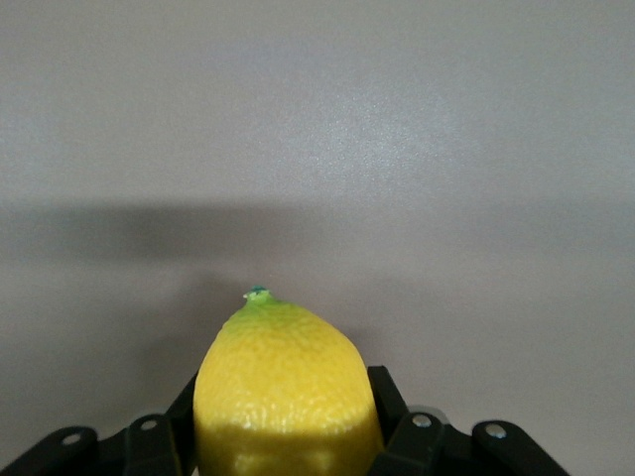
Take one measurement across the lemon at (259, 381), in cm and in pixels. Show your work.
Physical size ≈ 5.2 cm
Edge pixels: (195, 381), (368, 381)
Apparent size = 368 - 195 = 173 px
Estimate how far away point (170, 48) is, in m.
0.178
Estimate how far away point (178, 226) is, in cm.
19.0
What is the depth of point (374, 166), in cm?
19.5
